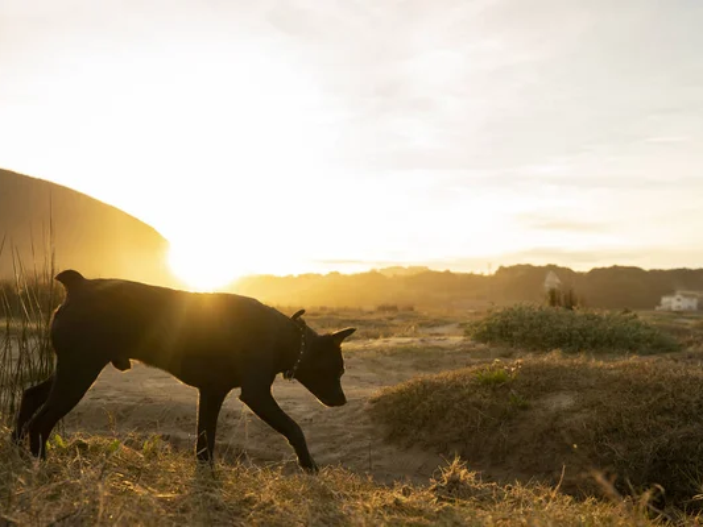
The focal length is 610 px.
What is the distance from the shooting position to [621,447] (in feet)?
20.9

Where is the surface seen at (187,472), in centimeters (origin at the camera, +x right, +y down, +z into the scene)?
(-127, 163, 474)

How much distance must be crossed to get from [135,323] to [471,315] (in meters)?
29.8

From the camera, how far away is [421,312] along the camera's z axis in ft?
117

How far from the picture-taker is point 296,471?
6.54 meters

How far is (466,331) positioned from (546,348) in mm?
3793

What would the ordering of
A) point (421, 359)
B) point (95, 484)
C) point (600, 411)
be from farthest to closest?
1. point (421, 359)
2. point (600, 411)
3. point (95, 484)

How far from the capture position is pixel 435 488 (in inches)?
199

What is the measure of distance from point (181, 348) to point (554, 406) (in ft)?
15.3

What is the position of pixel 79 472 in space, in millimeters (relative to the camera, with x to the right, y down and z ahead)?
(-1795, 1382, 4045)

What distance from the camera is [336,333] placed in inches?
224

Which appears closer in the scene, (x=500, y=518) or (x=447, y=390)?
(x=500, y=518)

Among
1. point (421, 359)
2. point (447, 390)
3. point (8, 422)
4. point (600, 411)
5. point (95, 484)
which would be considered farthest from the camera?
point (421, 359)

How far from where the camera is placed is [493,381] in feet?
27.0

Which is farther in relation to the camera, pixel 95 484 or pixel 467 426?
pixel 467 426

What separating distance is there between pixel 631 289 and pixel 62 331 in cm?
6066

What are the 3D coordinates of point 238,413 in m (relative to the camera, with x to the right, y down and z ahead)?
(-1.62, 2.15, 8.74)

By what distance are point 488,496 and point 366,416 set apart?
3.97 metres

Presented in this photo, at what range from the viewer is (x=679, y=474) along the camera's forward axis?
597cm

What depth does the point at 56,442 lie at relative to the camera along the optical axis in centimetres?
513

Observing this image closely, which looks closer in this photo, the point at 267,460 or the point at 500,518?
the point at 500,518

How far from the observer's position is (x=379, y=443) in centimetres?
779

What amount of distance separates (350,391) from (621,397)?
14.9ft
